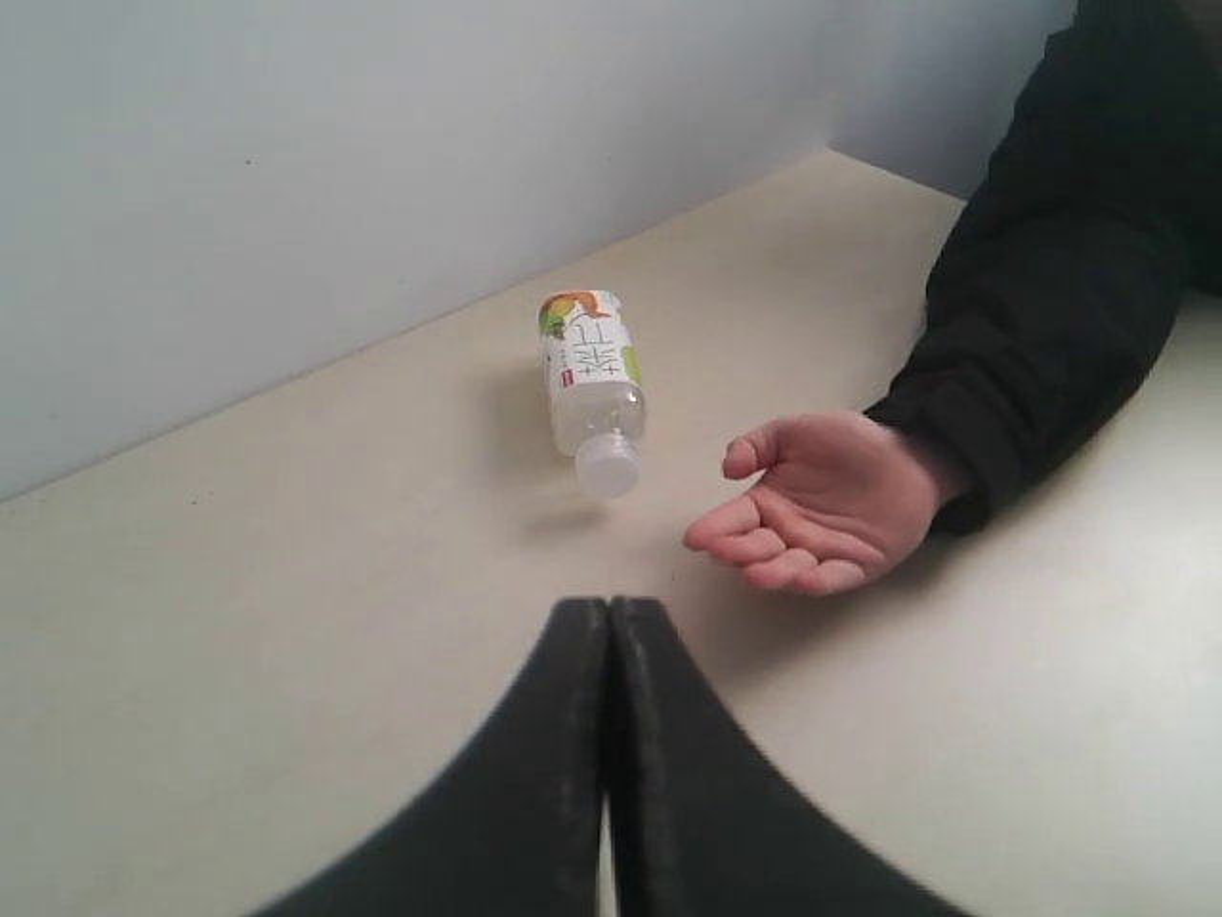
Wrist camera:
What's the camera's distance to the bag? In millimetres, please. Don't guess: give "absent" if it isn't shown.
absent
Give the pixel coordinates of a bottle. Don't guess: give "absent" if it isn't shown.
(596,383)
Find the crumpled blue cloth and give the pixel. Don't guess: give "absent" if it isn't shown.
absent
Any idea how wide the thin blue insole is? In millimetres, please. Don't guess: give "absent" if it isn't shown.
absent
